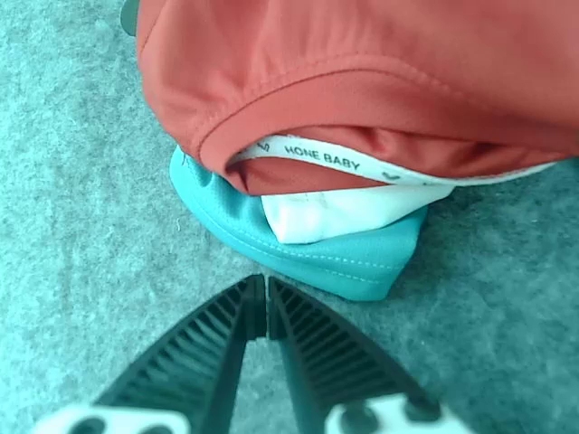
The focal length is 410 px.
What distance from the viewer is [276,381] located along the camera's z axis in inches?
5.73

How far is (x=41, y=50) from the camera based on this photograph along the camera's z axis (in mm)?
210

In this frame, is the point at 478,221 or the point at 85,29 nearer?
the point at 478,221

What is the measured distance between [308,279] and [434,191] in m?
0.05

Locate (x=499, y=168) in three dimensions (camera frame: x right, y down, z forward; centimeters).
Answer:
(5.2, -1.2, 10.0)

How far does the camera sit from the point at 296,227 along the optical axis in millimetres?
136

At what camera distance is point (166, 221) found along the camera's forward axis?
0.17 meters

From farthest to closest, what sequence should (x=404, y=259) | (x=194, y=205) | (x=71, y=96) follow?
1. (x=71, y=96)
2. (x=194, y=205)
3. (x=404, y=259)

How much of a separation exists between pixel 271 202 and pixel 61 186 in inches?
4.18

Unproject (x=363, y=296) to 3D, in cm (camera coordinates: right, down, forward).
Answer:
(2.6, 2.7, 14.3)

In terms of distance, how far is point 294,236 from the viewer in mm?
137

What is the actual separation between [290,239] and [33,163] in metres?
0.13

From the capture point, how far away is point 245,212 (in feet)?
0.48

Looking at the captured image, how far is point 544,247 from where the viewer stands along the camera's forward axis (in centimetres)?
14.4

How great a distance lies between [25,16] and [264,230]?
19.1cm

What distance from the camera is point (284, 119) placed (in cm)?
10.0

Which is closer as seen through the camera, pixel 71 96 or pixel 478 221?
pixel 478 221

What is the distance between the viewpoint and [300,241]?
0.453 ft

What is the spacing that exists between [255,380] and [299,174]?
0.254ft

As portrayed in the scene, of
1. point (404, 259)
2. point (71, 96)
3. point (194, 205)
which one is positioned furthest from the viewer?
point (71, 96)

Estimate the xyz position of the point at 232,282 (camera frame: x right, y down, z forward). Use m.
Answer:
(-0.021, 0.025, 0.159)

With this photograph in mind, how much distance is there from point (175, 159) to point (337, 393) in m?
0.11

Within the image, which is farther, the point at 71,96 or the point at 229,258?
the point at 71,96
